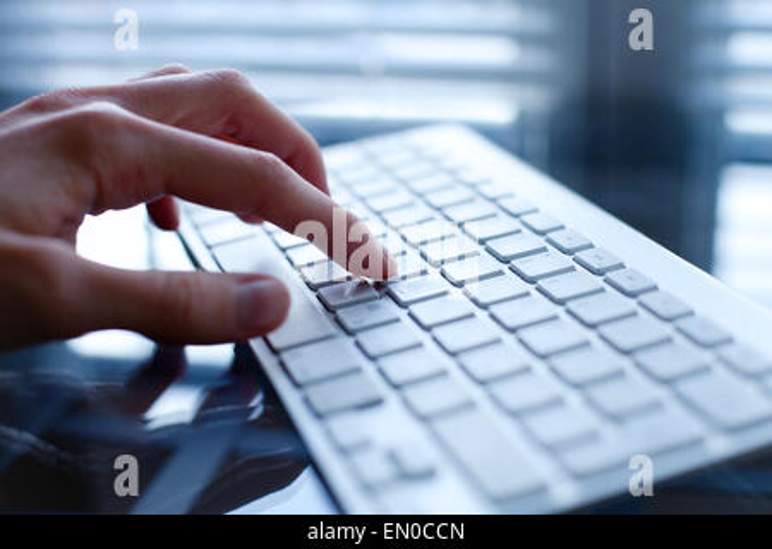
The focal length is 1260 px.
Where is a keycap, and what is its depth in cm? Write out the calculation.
Location: (488, 455)
Edges: (445, 417), (529, 493)
Span in the image = sqrt((529 - 445)**2 + (493 - 417)**2) = 113 px
Real span ~ 2.8 cm
Depth = focal length * real span / span in the image = 1260 * 2.8 / 113 = 31.2 cm
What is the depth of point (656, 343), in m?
0.342
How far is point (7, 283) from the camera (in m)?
0.347
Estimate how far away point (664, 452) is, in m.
0.310
